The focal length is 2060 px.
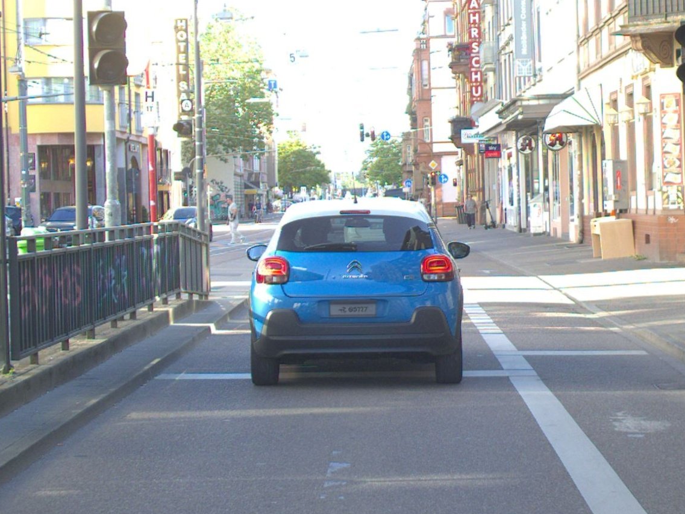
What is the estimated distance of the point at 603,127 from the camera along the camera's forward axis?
50881 mm

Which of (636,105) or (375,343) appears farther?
(636,105)

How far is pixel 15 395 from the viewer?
13162 mm

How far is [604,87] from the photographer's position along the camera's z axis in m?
46.6

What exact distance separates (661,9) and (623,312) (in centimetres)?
1199

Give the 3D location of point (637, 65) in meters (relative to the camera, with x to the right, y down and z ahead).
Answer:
(6.21, -3.99, 43.19)

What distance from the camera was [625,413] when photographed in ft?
46.0

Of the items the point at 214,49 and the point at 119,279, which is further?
the point at 214,49

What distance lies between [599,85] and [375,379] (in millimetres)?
30749

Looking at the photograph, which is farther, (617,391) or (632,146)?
(632,146)

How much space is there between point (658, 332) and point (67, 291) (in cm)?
808

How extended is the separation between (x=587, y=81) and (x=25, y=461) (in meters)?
44.3

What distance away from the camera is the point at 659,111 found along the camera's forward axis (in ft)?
131

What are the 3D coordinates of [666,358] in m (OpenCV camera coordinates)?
(2.91, 0.91, 18.50)

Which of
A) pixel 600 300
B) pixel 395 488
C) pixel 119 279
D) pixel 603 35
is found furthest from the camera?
pixel 603 35

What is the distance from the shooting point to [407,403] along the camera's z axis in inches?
585

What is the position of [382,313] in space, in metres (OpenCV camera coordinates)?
(0.30, 0.43, 15.63)

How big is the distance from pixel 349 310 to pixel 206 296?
9.59 metres

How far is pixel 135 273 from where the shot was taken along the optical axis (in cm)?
1988

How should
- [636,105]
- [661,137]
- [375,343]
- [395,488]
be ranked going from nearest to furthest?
[395,488] < [375,343] < [661,137] < [636,105]

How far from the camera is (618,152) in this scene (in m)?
48.2

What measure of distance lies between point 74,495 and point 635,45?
33.1 m

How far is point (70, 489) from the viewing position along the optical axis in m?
10.9
